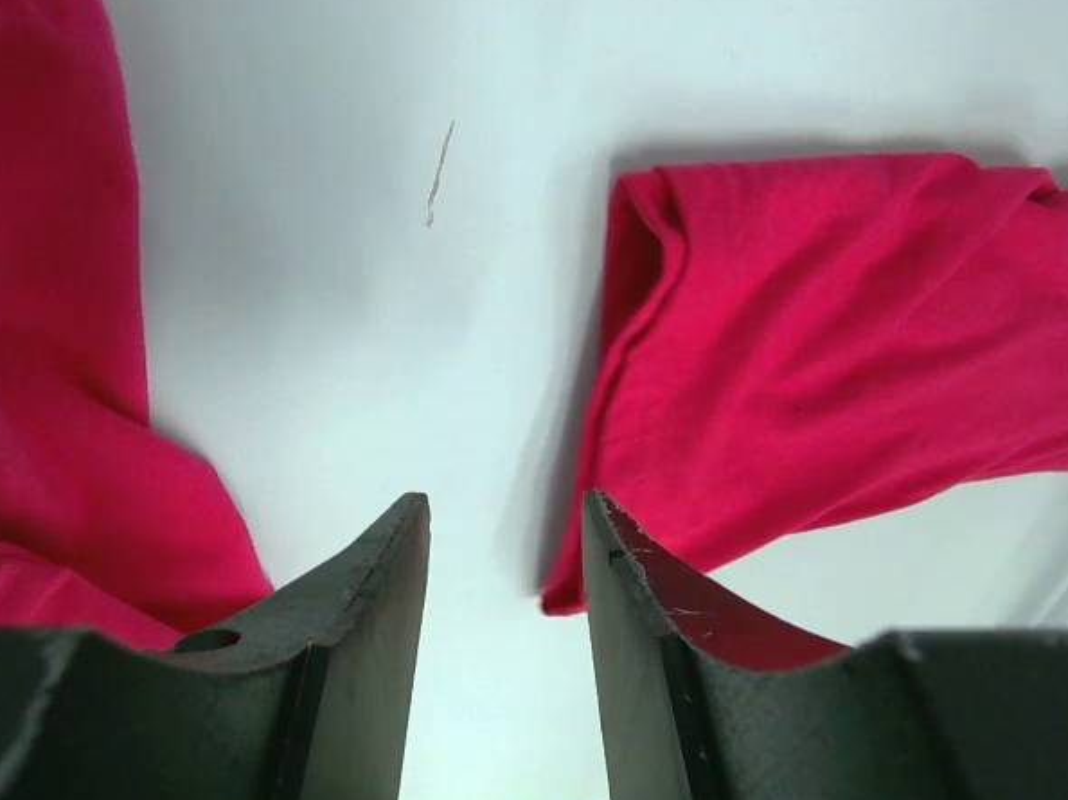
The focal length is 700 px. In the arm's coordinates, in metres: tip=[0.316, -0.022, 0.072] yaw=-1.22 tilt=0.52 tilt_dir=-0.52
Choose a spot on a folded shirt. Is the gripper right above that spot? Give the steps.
Folded shirt: pixel (29, 347)
Spot straight below the gripper: (414, 379)
Gap right in the picture ≈ -0.085 m
Gap up in the picture ≈ 0.031 m
Picture right, in the arm's axes = (cos(yaw), sin(yaw)) = (cos(-1.22), sin(-1.22)) = (0.344, -0.939)
Picture up, in the arm's axes = (-sin(yaw), cos(yaw)) = (0.939, 0.344)
Move = gap right × picture right + gap up × picture up = -0.085 × (0.344, -0.939) + 0.031 × (0.939, 0.344) = (0.000, 0.090) m
New position = tip + move = (0.316, -0.022) + (0.000, 0.090) = (0.316, 0.068) m
Distance to move = √(0.000² + 0.090²) = 0.090 m
Lined up (within 0.02 m)? 0.090 ≥ 0.02, so no
